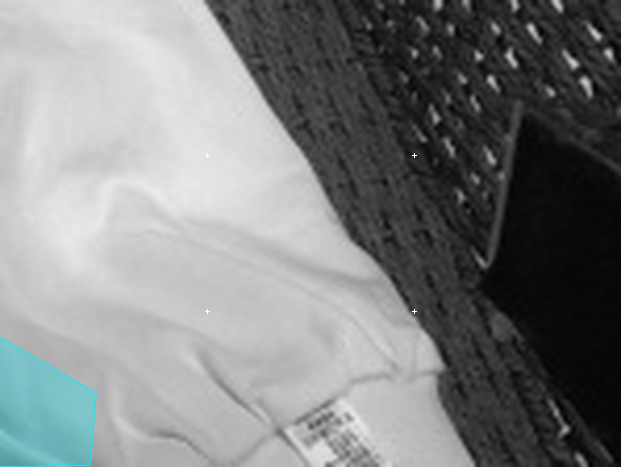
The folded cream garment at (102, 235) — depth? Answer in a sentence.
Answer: It's roughly 222 mm from the lens.
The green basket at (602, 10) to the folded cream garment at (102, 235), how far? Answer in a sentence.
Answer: They're about 135 mm apart.
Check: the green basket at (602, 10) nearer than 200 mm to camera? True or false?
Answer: False
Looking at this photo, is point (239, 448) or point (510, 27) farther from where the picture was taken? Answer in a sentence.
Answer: Point (510, 27), it's more distant.
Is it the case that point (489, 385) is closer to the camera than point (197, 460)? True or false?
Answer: False
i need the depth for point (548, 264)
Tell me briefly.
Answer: Depth: 105 mm.
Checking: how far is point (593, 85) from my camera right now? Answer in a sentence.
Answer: It's about 244 mm away.
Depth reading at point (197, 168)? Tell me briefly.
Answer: About 251 mm.
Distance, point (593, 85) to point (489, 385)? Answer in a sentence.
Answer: That's roughly 94 mm.
